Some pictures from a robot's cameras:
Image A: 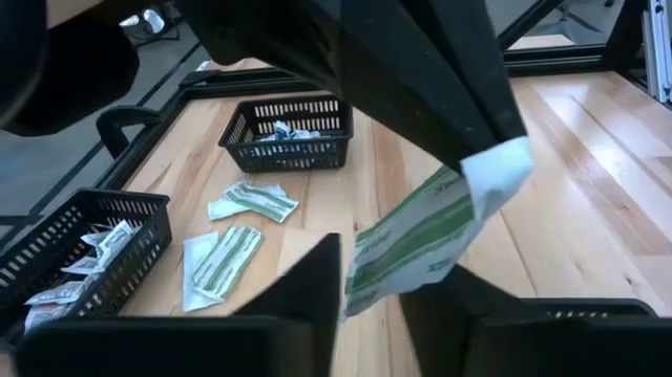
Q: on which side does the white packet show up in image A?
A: Left
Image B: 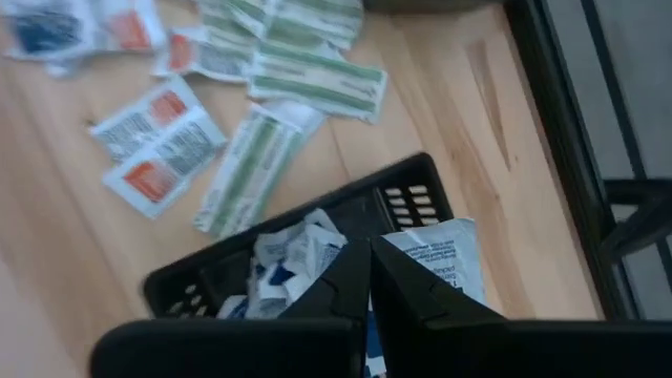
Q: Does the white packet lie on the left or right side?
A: Left
